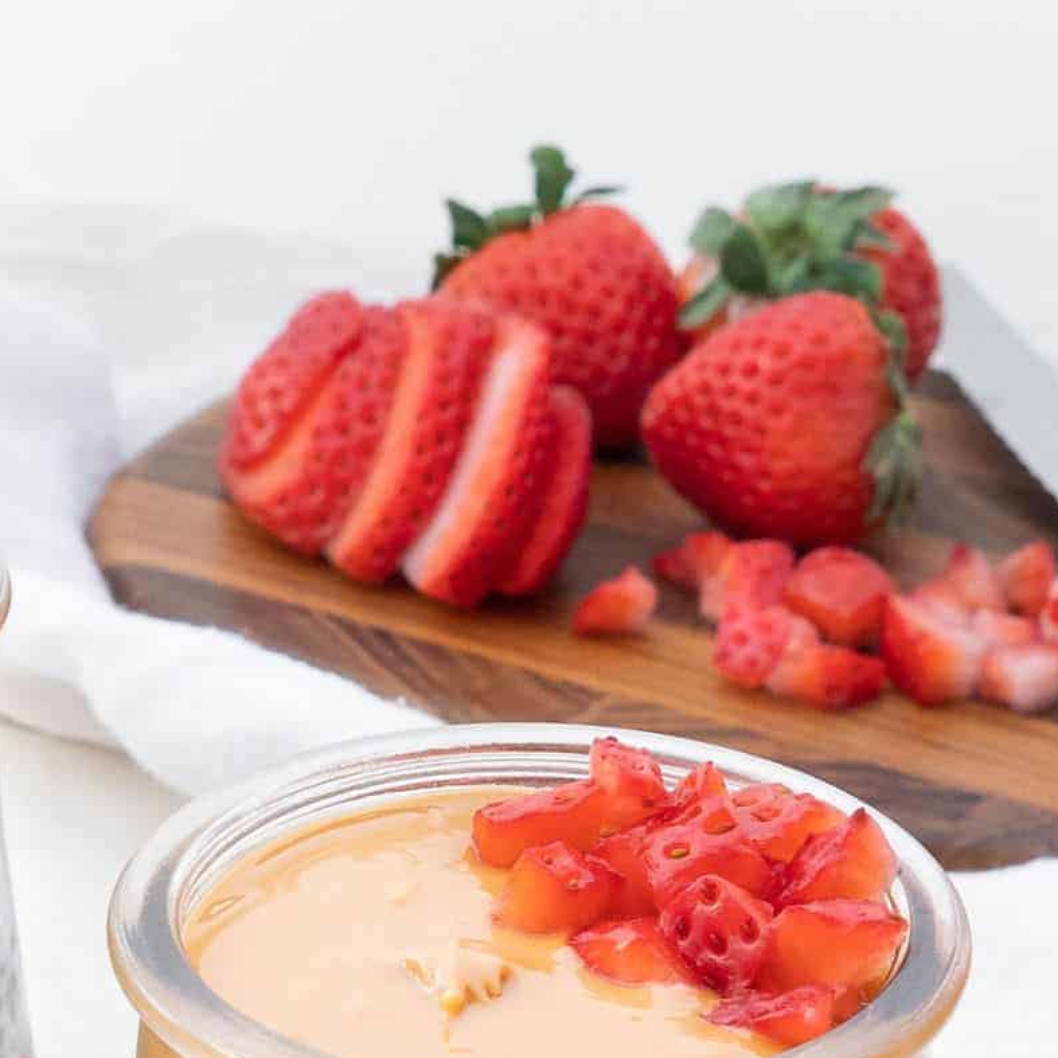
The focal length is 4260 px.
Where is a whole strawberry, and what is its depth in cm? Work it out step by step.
Position in the image: (573, 289)
Opposite edges: (507, 206), (652, 383)
Span in pixels = sqrt((652 - 507)^2 + (383 - 206)^2) = 229 px
Actual span ≈ 3.5 cm
Depth = focal length * actual span / span in pixels = 4260 * 3.5 / 229 = 65.1 cm
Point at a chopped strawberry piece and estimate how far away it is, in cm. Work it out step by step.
Position in the image: (831, 947)
Opposite edges: (765, 959), (906, 930)
Span in pixels = sqrt((906 - 765)^2 + (959 - 930)^2) = 144 px
Actual span ≈ 1.2 cm
Depth = focal length * actual span / span in pixels = 4260 * 1.2 / 144 = 35.5 cm
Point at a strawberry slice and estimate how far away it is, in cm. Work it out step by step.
Position in the image: (416, 436)
Opposite edges: (363, 580), (464, 305)
Span in pixels = sqrt((464 - 363)^2 + (580 - 305)^2) = 293 px
Actual span ≈ 4.1 cm
Depth = focal length * actual span / span in pixels = 4260 * 4.1 / 293 = 59.6 cm
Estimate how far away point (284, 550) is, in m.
0.603
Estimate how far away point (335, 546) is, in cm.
59.2
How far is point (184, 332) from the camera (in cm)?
72.3
